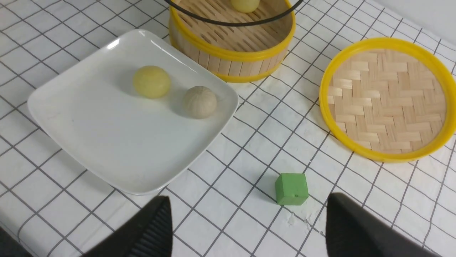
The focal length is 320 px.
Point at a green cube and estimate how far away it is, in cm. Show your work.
Pixel: (292, 193)
Edges: (275, 189), (307, 189)
Size in pixels = 307 - 275 = 32 px
Actual size ≈ 4.3 cm
Depth = focal length × actual size / size in pixels = 320 × 4.3 / 32 = 43.0 cm
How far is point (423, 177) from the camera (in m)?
0.511
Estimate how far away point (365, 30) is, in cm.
69.4
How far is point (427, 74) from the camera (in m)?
0.551
